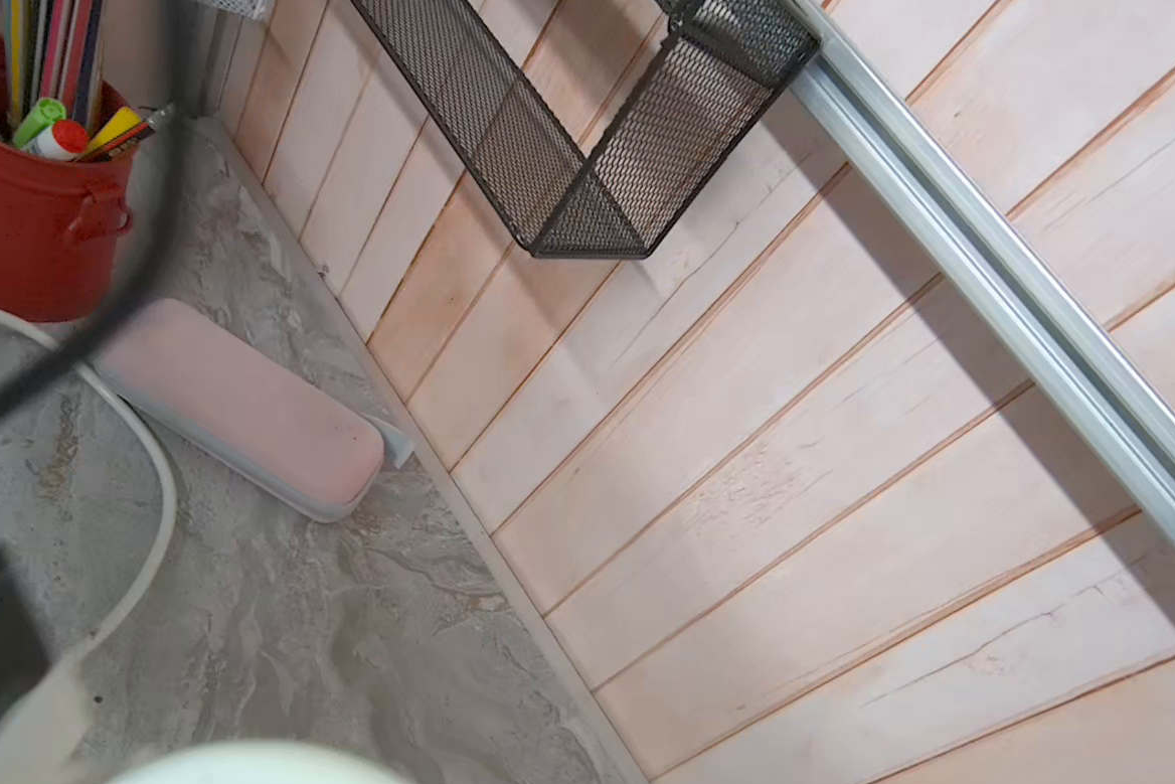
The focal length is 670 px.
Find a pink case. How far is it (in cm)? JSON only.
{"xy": [179, 367], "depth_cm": 41.6}
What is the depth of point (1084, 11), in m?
0.293
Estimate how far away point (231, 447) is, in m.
0.419
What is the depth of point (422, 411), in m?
0.586
